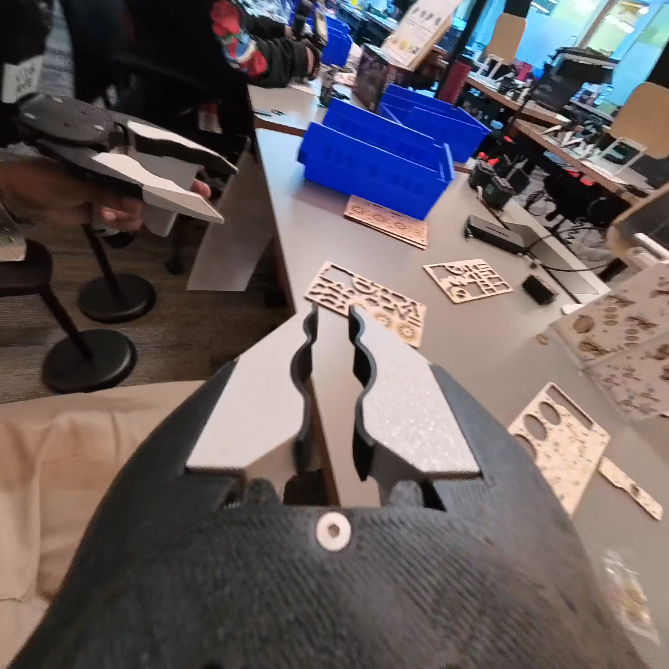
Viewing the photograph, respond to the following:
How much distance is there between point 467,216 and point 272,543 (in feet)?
2.627

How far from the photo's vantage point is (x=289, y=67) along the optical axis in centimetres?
87.5

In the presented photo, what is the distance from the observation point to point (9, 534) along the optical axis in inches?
9.28

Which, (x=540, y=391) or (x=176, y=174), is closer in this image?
(x=176, y=174)

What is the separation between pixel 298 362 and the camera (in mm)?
96

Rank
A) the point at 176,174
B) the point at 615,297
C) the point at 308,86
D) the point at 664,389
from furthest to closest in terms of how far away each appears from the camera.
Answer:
1. the point at 308,86
2. the point at 615,297
3. the point at 664,389
4. the point at 176,174

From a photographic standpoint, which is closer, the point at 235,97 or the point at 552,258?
the point at 552,258

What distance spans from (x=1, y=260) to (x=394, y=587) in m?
0.455

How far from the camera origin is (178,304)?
1.189 meters

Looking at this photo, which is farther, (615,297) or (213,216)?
(615,297)

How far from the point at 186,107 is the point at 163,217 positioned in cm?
93.0

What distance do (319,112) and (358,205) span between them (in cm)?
51.0

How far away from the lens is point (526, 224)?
0.783m

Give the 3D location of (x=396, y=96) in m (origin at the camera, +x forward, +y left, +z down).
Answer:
(0.922, -0.199, -0.764)

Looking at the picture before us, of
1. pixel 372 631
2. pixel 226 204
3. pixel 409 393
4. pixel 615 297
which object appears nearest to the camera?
pixel 372 631

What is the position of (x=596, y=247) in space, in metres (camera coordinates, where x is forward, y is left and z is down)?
(2.368, -2.155, -0.711)

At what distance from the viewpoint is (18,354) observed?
0.920 metres

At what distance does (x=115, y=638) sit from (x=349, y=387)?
0.929 feet

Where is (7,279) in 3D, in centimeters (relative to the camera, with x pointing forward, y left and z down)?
(32.1, 36.3, -6.1)

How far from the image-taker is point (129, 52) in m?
0.805

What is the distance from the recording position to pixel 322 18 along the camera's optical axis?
3.052 feet

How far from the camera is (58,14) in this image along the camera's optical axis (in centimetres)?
239.5

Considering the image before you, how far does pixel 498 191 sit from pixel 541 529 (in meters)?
0.896
